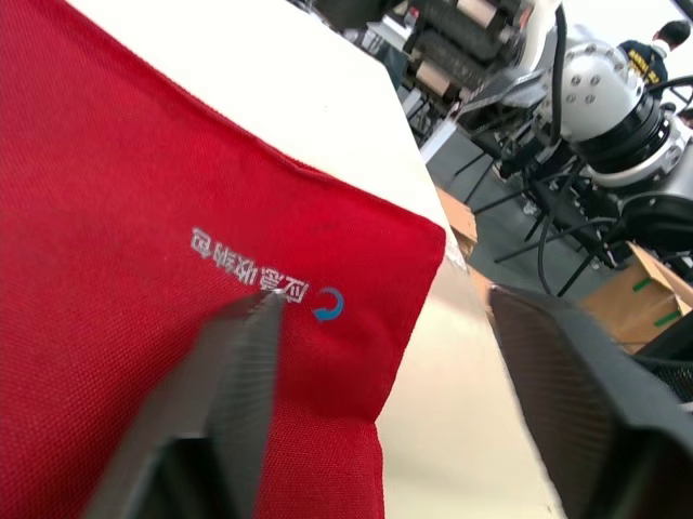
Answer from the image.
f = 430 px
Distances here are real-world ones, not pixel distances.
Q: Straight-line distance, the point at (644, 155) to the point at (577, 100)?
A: 7.1 centimeters
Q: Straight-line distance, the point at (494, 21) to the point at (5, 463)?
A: 21.8 centimeters
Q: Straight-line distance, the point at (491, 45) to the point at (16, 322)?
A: 19.9 centimeters
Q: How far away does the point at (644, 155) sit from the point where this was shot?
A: 29.8 centimeters
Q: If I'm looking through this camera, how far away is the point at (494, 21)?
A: 18.6 centimeters
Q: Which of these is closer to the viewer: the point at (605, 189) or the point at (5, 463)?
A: The point at (5, 463)
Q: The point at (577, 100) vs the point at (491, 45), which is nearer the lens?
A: The point at (491, 45)
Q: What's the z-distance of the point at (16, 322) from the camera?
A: 7.4 centimeters
